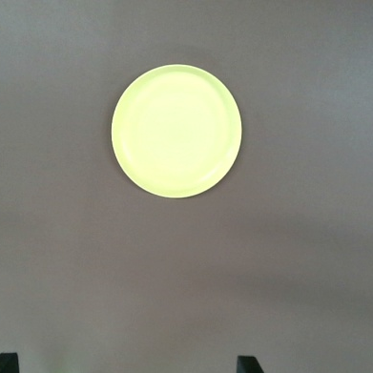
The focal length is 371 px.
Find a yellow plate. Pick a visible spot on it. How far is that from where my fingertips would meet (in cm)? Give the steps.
Where the fingertips would meet: pixel (131, 364), depth ≈ 16.4 cm
Yellow plate: pixel (176, 131), depth ≈ 53.9 cm
Forward = object depth - fingertip depth = 53.9 - 16.4 = 37.5 cm
Right of the fingertips ≈ 4.1 cm
Down from the fingertips ≈ -20.5 cm
Straight-line distance = √(forward² + right² + down²) = √(37.5² + 4.1² + (-20.5)²) = 42.9 cm
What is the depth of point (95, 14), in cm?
49.6
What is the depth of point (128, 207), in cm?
58.1
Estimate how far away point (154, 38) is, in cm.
50.2
